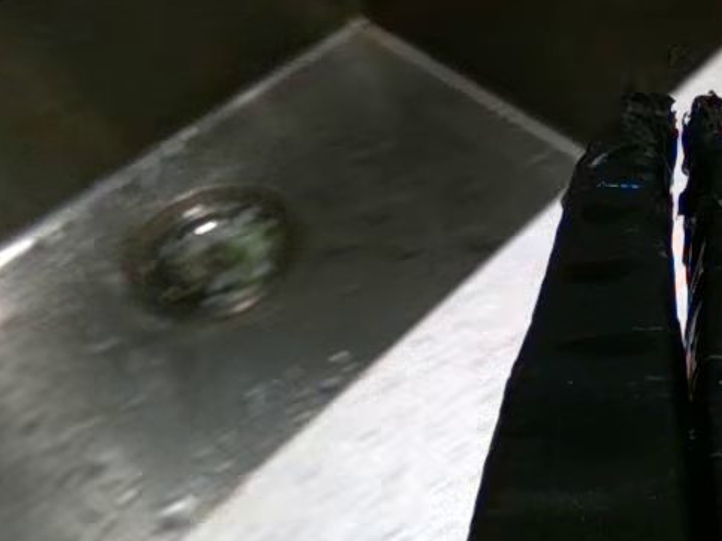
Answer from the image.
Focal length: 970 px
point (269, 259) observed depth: 0.699 meters
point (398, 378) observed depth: 0.354 meters
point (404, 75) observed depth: 0.778 meters
